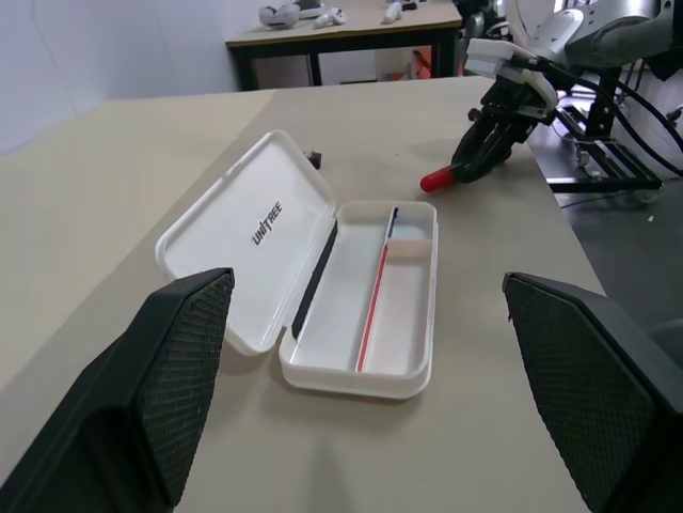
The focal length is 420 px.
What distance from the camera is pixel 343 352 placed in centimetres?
25.3

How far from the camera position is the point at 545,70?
367 millimetres

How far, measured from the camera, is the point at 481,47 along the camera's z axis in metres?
0.37

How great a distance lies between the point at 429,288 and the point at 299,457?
127 mm

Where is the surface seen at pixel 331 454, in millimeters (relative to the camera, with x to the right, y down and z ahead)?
(-5, 95, 203)

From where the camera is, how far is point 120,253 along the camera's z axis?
385 millimetres

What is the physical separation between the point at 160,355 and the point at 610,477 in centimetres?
7.2

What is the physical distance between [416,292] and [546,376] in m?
0.20

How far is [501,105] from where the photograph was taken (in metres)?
0.38

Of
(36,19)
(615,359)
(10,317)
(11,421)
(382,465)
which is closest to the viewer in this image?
(615,359)

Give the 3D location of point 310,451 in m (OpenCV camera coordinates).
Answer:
(-0.015, 0.095, 0.205)

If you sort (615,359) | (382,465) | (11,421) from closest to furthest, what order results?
(615,359)
(382,465)
(11,421)

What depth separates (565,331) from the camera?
0.08m

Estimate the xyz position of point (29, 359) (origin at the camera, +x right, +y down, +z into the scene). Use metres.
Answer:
(-0.213, 0.069, 0.284)

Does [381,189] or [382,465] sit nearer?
[382,465]

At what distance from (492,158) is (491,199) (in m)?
0.04

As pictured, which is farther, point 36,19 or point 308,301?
point 36,19

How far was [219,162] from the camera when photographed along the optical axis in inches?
21.10

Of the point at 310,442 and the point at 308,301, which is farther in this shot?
the point at 308,301

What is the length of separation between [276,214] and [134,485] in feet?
0.84

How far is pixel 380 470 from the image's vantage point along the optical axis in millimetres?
193

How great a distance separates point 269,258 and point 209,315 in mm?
195

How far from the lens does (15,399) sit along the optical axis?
256 millimetres
